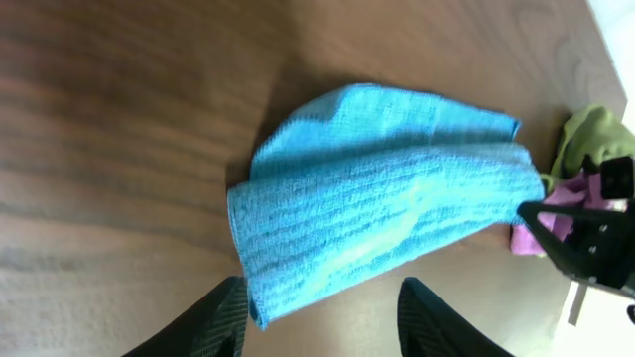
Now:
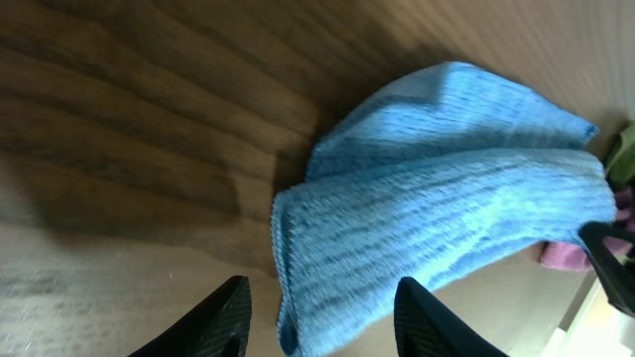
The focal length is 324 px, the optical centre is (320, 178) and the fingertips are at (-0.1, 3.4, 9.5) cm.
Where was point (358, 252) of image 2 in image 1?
[291, 228]
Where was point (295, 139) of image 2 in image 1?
[238, 153]
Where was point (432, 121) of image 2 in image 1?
[351, 130]
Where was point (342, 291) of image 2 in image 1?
[284, 260]
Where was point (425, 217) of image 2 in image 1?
[346, 200]
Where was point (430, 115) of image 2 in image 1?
[347, 126]
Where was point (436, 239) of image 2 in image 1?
[361, 217]
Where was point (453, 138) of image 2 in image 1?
[376, 141]
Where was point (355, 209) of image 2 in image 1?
[285, 196]
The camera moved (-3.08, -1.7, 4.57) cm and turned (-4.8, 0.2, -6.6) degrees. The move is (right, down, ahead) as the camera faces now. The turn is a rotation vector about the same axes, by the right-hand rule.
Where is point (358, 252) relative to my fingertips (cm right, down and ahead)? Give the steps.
Same point in image 1: (291, 228)
Lens distortion: small
With the camera's turn undone = (291, 228) rotated by (4.8, -0.2, 6.6) degrees = (286, 197)
Parallax in x = 286 − 358 = -72 px
Pixels from centre = 286 − 320 = -34 px
Depth = (focal length × move right − pixels from centre × move ahead) / parallax = (324 × (-3.08) − (-34) × 4.57) / (-72) = (-997.92 − (-155.38)) / (-72) = -842.54 / (-72) = 11.7 cm
Right of the camera = (x − centre x) × depth / focal length = (358 − 320) × 11.7 / 324 = 1.4 cm
Down from the camera = (y − centre y) × depth / focal length = (252 − 178) × 11.7 / 324 = 2.7 cm
Offset = (right, down, depth) − fingertips = (1.4, 2.7, 11.7) − (-0.1, 3.4, 9.5) = (1.5, -0.7, 2.2) cm
Between the fingers? no
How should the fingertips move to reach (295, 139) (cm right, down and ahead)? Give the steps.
Same point in image 1: (238, 153)
Lens distortion: small
With the camera's turn undone = (238, 153) rotated by (4.8, -0.2, 6.6) degrees = (241, 116)
Parallax in x = 241 − 295 = -54 px
Pixels from centre = 241 − 320 = -79 px
Depth = (focal length × move right − pixels from centre × move ahead) / parallax = (324 × (-3.08) − (-79) × 4.57) / (-54) = (-997.92 − (-361.03)) / (-54) = -636.89 / (-54) = 11.8 cm
Right of the camera = (x − centre x) × depth / focal length = (295 − 320) × 11.8 / 324 = -0.9 cm
Down from the camera = (y − centre y) × depth / focal length = (139 − 178) × 11.8 / 324 = -1.4 cm
Offset = (right, down, depth) − fingertips = (-0.9, -1.4, 11.8) − (-0.1, 3.4, 9.5) = (-0.8, -4.8, 2.3) cm
Between the fingers? no
